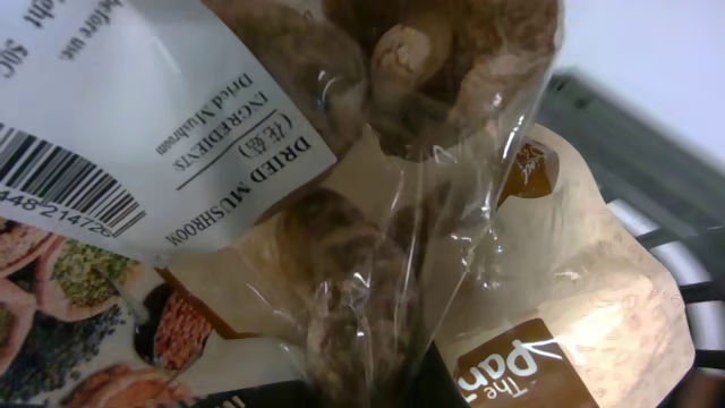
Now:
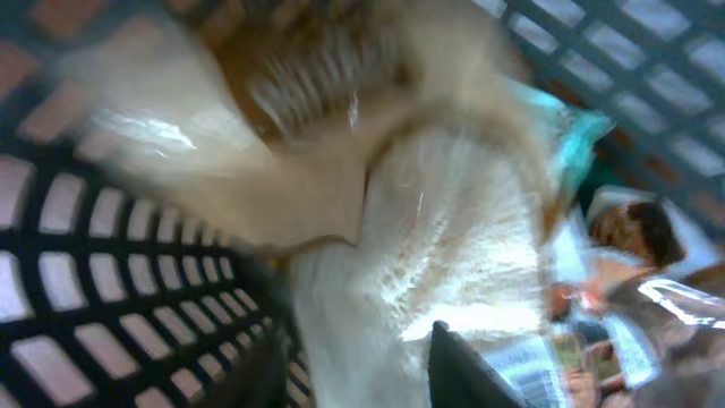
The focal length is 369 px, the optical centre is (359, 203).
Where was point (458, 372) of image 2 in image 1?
on the gripper
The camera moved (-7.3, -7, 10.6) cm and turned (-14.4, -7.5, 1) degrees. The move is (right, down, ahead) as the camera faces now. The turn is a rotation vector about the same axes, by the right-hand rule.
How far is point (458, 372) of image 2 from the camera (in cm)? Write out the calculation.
In image 1: it moves with the camera, so can't triangulate
Depth by eye ≈ 6.6 cm
